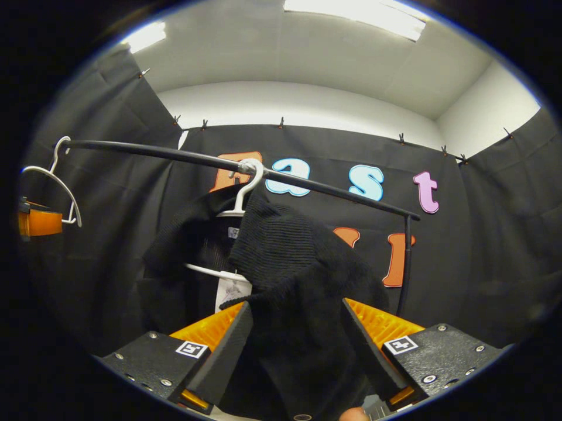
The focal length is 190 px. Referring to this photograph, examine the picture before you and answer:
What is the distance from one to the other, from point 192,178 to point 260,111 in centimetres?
126.3

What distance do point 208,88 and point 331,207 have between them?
2.400 metres

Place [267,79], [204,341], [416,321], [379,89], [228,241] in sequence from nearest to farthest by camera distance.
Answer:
1. [204,341]
2. [228,241]
3. [416,321]
4. [379,89]
5. [267,79]

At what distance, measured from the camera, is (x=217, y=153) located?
1067mm

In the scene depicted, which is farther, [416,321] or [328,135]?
[328,135]

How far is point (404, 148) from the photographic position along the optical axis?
37.75 inches

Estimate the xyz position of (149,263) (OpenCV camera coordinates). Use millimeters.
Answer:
(-189, 83, 209)

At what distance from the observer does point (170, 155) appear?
0.238m

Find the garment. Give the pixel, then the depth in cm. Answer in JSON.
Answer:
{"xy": [278, 245], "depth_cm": 18.5}

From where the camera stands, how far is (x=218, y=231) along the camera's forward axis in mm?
263

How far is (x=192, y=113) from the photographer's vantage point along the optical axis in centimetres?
177.6

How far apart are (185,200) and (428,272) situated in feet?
4.692

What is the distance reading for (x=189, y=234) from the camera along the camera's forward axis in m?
0.237

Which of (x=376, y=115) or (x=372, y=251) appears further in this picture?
(x=376, y=115)

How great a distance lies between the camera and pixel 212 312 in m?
0.234

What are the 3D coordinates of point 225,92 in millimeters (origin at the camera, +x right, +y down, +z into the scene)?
(-723, -1665, 1826)

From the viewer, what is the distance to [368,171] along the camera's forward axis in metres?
0.912

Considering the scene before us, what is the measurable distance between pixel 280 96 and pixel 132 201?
6.362 feet
